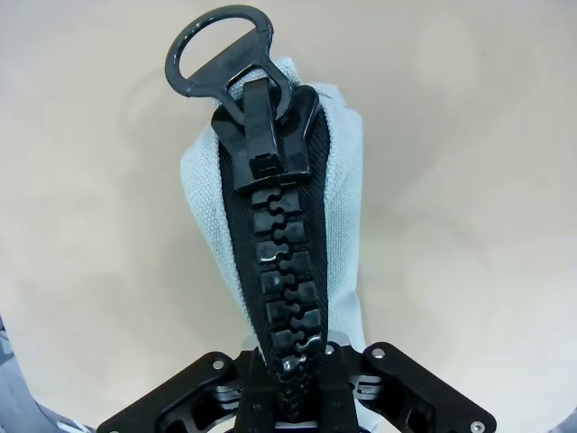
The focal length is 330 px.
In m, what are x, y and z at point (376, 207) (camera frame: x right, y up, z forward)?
(0.047, 0.008, 0.173)

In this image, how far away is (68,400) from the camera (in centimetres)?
23.0

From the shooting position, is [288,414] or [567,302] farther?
[567,302]

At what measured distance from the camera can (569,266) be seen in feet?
0.58

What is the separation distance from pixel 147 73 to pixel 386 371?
183 millimetres

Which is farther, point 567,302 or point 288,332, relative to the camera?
point 567,302

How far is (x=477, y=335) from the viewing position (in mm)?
191

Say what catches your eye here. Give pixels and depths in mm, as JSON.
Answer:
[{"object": "pouch", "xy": [338, 193], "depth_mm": 100}]

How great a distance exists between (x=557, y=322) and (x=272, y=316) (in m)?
0.25

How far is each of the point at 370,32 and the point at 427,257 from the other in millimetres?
130

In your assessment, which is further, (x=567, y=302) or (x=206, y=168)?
(x=567, y=302)

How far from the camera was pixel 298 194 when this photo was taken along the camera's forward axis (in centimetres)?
8.5

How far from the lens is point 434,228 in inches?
6.85

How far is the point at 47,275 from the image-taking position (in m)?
0.20

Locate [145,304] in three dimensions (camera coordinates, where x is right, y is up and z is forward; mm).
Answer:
(-93, -53, 195)

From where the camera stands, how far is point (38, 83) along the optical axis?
0.528 feet

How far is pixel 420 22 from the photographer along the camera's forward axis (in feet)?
0.48

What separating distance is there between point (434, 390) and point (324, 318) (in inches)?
1.59
